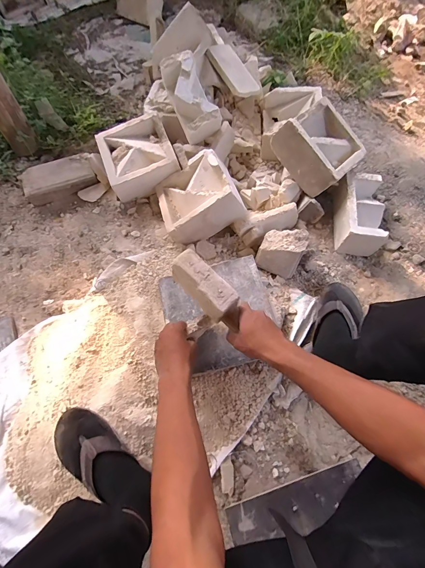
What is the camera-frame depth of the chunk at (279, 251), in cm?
77.8
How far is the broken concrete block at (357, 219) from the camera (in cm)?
82.4
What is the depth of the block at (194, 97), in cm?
85.6
